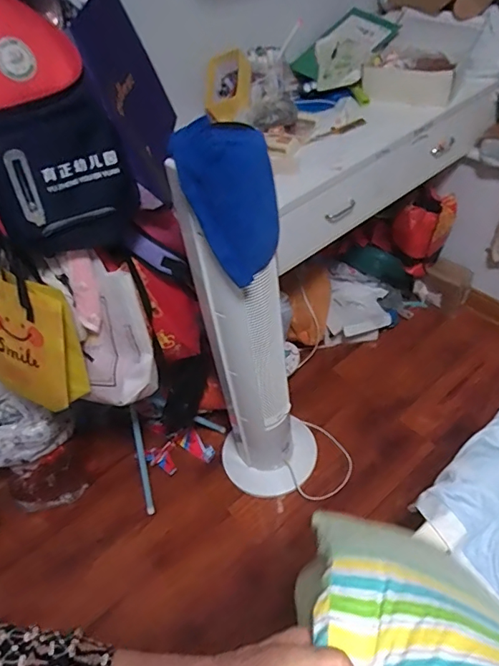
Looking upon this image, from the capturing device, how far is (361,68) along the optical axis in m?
1.306

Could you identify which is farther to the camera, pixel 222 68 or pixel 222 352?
pixel 222 68

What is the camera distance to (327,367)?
5.650 feet

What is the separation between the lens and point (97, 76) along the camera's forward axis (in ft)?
2.686

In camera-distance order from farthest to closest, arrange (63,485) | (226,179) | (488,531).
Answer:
(63,485), (488,531), (226,179)

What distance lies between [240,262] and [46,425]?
2.721 feet

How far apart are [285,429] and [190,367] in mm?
329

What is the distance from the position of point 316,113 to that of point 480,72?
44.6 cm

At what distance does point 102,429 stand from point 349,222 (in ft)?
3.150

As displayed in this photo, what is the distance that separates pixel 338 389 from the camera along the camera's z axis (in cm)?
159.7

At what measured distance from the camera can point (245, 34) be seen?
1369mm

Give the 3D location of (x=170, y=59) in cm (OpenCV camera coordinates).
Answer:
(-21.1, -73.0, 129.5)

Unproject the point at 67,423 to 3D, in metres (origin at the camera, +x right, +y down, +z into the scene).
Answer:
(-0.532, 0.265, 1.414)

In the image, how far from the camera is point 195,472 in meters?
1.479

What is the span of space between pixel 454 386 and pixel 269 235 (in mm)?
1032

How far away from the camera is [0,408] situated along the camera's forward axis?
131.6 cm

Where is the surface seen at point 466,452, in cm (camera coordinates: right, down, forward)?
(42.8, 23.5, 95.7)

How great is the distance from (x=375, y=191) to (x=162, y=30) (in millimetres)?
667

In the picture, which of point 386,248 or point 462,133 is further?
point 386,248

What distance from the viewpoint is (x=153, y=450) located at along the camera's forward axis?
149.5 cm

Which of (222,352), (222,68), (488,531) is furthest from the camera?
(222,68)

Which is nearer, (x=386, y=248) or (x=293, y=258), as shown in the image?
(x=293, y=258)

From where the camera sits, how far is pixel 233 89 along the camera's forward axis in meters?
1.248
